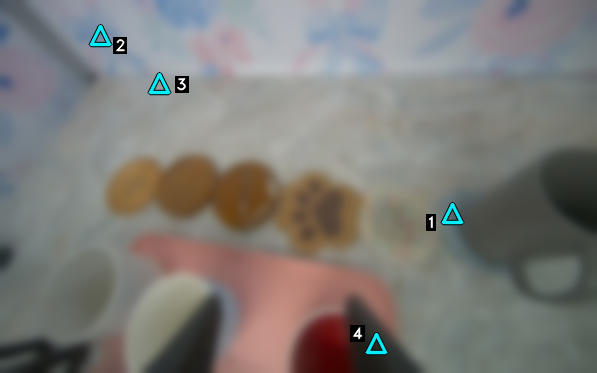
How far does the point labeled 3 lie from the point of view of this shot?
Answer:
52 centimetres from the camera.
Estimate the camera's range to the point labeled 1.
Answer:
It's roughly 29 centimetres from the lens.
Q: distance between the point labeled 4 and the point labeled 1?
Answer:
It's about 30 centimetres.
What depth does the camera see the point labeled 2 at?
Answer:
I'd say 49 centimetres.
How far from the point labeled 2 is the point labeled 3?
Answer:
The distance is about 16 centimetres.
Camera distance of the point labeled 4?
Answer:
7 centimetres, roughly.
